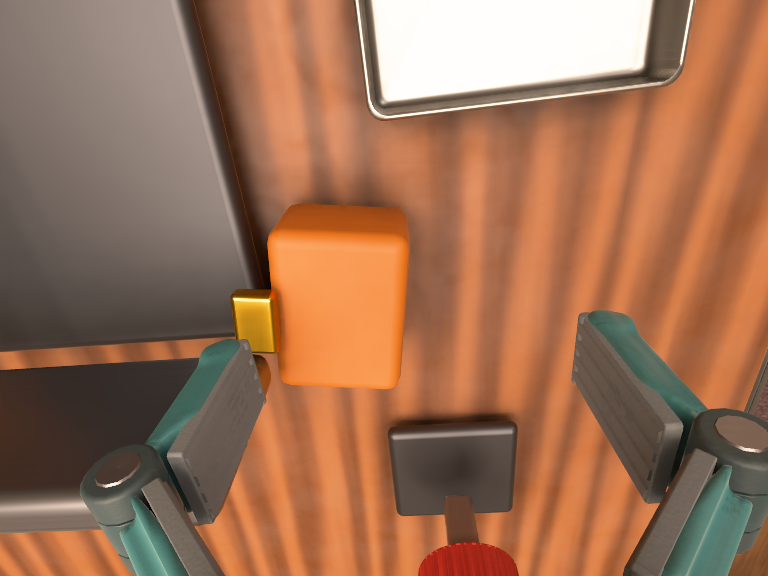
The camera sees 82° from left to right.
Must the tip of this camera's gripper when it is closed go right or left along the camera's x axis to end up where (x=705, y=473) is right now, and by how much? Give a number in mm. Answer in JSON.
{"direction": "right", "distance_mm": 47}

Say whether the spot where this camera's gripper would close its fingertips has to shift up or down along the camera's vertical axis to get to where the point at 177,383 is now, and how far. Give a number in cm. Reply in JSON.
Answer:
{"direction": "down", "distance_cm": 2.5}

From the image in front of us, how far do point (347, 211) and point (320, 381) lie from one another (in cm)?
9.5

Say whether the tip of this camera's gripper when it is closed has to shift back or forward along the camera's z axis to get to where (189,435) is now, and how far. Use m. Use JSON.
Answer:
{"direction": "back", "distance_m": 0.036}

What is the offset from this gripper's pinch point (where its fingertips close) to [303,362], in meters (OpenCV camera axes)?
(-0.052, 0.019, 0.104)

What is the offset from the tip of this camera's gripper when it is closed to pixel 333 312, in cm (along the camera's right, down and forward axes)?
(-3.4, -0.9, 8.9)

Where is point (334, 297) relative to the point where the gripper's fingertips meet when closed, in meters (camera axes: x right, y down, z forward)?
(-0.033, -0.017, 0.085)

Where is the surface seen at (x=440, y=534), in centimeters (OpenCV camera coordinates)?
(5.1, 22.2, 39.4)

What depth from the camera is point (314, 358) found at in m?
0.237

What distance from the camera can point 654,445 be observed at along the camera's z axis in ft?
0.299

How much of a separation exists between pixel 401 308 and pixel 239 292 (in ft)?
0.265

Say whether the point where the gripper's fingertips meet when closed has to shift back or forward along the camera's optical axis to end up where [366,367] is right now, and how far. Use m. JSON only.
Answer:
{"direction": "forward", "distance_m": 0.105}

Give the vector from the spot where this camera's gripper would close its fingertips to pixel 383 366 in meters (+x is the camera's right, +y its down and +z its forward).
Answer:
(-0.009, 0.022, 0.104)

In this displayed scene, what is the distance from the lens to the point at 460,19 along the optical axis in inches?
8.16

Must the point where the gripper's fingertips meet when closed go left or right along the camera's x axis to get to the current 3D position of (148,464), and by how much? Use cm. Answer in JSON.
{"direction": "left", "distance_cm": 5.7}

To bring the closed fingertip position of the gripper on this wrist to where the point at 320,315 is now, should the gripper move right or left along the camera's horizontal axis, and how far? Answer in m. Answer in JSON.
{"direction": "left", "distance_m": 0.041}

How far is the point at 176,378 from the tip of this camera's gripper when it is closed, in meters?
0.141

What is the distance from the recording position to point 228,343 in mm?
128

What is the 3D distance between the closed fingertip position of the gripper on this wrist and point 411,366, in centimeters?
17.6

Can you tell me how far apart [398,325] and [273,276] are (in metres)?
0.068
